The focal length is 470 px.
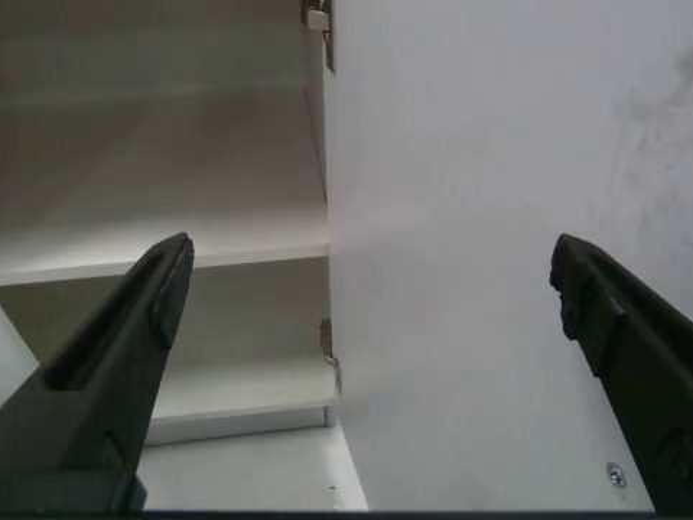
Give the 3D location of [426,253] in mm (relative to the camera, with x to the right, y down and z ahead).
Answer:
(43, -3, 257)

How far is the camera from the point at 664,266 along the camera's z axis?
11.9 cm

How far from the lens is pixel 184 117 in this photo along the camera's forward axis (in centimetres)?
71.7

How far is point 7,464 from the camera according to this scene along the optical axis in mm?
66

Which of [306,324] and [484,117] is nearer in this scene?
[484,117]

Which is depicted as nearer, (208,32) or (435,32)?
(435,32)

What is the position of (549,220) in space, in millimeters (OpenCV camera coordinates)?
(67, -13, 157)

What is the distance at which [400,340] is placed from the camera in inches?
13.19

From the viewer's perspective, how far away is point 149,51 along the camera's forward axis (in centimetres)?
72.1

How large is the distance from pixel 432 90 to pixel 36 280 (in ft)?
1.524

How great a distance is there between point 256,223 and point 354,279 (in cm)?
15.6

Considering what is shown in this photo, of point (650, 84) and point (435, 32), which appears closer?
point (650, 84)

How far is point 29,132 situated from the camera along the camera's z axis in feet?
2.248

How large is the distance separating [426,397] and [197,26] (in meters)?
0.661

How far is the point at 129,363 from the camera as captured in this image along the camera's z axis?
0.089 m

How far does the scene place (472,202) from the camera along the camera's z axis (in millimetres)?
201

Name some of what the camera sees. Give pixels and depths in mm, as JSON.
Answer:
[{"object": "shelf", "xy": [143, 188], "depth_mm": 583}, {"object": "open door", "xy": [534, 217], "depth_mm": 164}]

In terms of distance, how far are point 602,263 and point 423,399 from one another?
22.5cm
